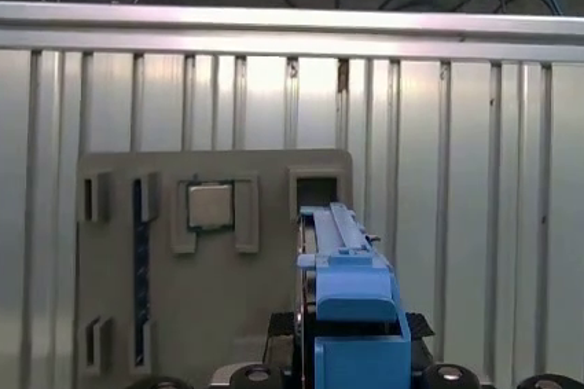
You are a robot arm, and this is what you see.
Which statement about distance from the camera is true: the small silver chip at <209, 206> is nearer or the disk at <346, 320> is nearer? the disk is nearer
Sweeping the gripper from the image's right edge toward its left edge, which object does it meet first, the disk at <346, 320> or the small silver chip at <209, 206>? the disk
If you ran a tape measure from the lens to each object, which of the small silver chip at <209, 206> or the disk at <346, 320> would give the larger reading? the small silver chip
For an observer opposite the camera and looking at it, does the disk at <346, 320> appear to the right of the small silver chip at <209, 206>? no
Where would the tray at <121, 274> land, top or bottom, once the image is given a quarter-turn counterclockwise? bottom
